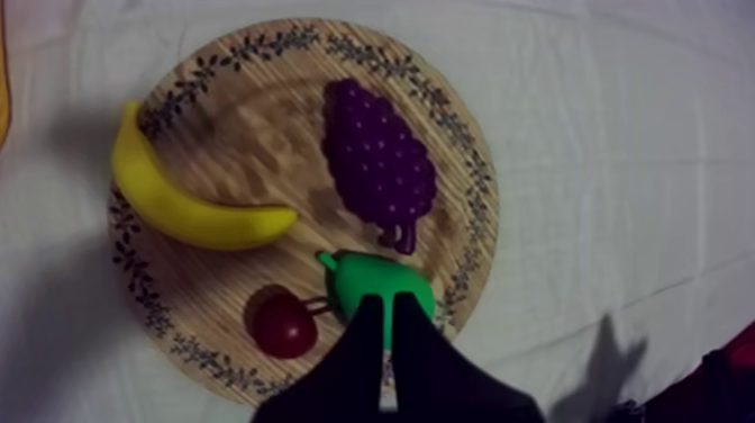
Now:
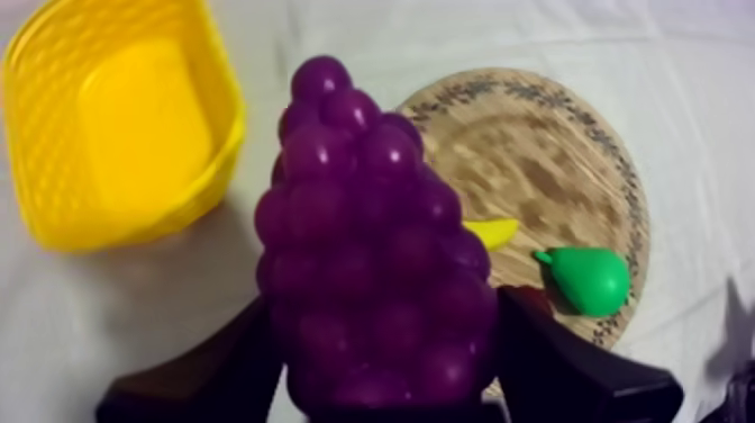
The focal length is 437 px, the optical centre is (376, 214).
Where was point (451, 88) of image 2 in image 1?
[252, 39]
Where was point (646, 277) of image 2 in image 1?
[476, 304]
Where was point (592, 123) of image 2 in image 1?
[444, 103]
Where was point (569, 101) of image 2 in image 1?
[414, 71]
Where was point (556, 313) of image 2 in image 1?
[340, 328]
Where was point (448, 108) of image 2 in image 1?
[242, 64]
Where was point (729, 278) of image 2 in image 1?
[605, 317]
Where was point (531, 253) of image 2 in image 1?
[316, 253]
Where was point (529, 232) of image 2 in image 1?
[318, 227]
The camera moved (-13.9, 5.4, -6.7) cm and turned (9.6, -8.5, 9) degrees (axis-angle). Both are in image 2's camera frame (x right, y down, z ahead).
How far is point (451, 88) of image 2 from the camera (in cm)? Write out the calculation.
Match in image 1: (252, 39)
Lens distortion: too large to triangulate
Depth by eye: about 41.1 cm
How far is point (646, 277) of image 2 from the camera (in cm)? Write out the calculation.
Match in image 1: (476, 304)
Lens distortion: too large to triangulate
Depth by eye: about 41.6 cm
